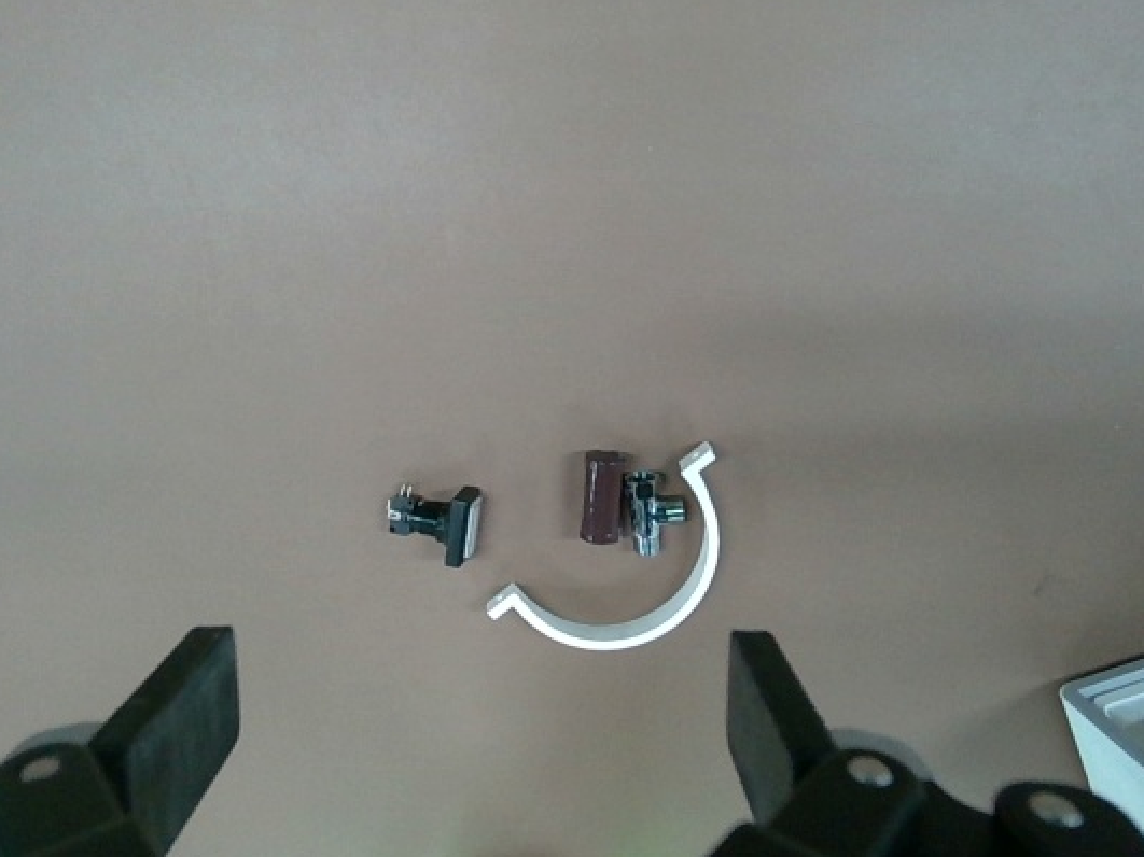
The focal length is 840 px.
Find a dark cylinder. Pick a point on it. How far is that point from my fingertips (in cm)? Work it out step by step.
Where the fingertips would meet: pixel (482, 677), depth ≈ 16.4 cm
Dark cylinder: pixel (602, 515), depth ≈ 57.8 cm
Forward = object depth - fingertip depth = 57.8 - 16.4 = 41.4 cm
Right of the fingertips ≈ 5.7 cm
Down from the fingertips ≈ 4.4 cm
Straight-line distance = √(forward² + right² + down²) = √(41.4² + 5.7² + 4.4²) = 42.0 cm
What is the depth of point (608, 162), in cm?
56.3
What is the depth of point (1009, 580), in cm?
60.3
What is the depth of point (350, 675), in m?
0.632
